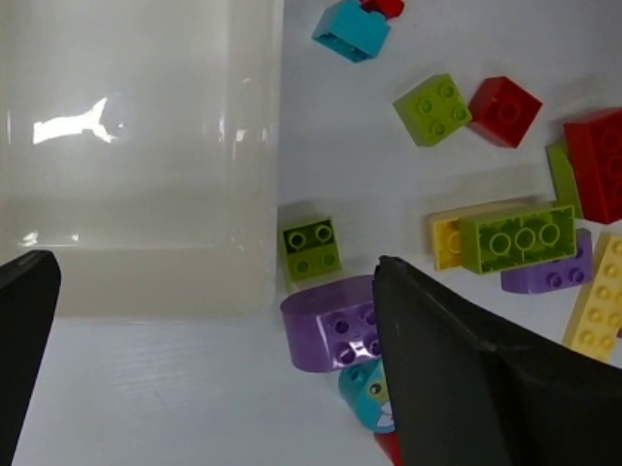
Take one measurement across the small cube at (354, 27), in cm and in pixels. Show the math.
Real size ≈ 2.9 cm
Opposite edges: (340, 53), (364, 10)
Size in the image = √((364 − 340)² + (53 − 10)²) = 49 px
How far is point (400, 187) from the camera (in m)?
0.365
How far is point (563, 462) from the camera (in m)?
0.061
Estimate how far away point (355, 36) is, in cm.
31.5
